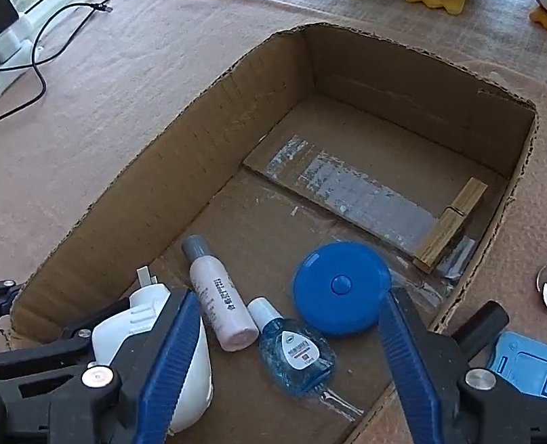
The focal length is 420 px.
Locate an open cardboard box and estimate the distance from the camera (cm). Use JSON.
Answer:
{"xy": [151, 180], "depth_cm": 23.1}

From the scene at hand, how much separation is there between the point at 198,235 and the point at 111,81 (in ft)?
0.72

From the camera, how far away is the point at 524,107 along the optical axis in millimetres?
176

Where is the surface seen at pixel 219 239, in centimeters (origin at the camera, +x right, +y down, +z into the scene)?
(-3.3, 1.1, 25.4)

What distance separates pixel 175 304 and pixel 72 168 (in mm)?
271

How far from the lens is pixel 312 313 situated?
20.3cm

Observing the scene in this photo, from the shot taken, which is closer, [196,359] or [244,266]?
[196,359]

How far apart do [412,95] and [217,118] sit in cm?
12.0

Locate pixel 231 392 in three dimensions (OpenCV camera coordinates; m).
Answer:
(-0.022, 0.089, 0.205)

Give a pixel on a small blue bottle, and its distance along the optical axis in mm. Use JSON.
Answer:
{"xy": [293, 349], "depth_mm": 191}

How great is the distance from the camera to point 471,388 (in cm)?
7.2

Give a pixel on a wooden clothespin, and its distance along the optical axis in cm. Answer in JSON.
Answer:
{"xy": [449, 234], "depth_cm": 20.1}

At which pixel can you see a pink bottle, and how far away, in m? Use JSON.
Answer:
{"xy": [219, 302], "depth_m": 0.209}

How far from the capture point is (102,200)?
0.21m

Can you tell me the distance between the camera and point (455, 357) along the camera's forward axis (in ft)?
0.28

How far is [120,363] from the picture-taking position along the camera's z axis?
8.4 centimetres

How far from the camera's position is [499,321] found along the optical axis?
0.594 feet

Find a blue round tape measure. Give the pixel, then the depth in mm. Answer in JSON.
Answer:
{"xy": [341, 288], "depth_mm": 204}

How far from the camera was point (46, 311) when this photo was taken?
21.0 cm

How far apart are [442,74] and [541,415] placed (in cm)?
19.1

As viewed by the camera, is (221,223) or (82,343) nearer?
(82,343)

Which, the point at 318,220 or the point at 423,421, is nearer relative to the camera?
the point at 423,421
